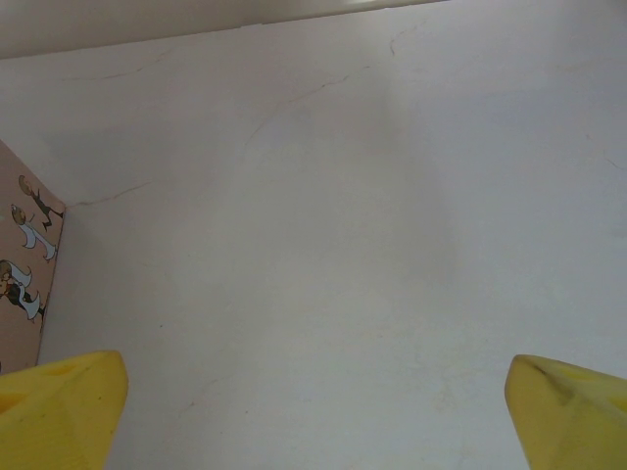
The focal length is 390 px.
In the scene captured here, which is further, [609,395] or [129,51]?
[129,51]

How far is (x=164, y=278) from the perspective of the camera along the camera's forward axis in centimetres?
20.9

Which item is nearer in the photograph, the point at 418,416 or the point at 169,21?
the point at 418,416

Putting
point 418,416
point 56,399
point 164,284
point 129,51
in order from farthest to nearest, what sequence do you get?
point 129,51
point 164,284
point 418,416
point 56,399

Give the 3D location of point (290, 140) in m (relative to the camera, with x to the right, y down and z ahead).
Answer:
(-0.015, -0.065, 0.266)

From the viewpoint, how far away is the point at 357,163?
0.241m

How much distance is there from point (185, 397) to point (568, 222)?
19.8 centimetres

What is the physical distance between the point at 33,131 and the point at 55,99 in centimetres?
4.9

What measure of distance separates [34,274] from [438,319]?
0.681ft

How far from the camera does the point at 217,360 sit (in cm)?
17.5

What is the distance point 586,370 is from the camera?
0.267 feet

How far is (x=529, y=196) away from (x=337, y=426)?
152 millimetres

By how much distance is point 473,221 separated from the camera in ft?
0.650

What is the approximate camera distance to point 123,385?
9.7cm

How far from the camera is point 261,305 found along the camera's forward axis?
18.9 cm

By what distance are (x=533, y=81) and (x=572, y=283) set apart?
0.534 ft

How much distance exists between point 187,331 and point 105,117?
0.235 metres

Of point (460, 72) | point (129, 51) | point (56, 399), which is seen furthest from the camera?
point (129, 51)

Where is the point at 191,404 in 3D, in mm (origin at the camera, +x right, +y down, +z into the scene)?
(-52, 73, 164)

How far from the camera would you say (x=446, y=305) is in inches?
6.79

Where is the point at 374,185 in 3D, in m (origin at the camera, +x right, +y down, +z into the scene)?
(0.037, -0.029, 0.226)

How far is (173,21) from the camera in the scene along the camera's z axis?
0.413 meters

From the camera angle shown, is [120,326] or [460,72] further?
[460,72]
